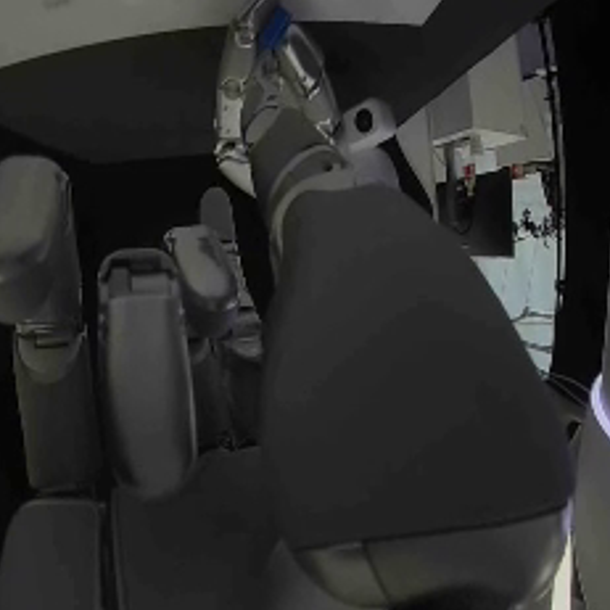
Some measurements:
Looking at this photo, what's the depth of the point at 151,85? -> 305 millimetres
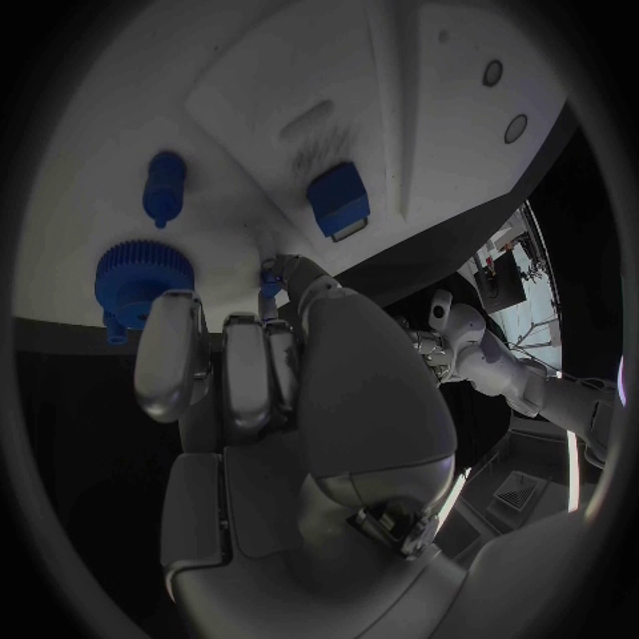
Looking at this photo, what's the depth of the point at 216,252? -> 85 millimetres
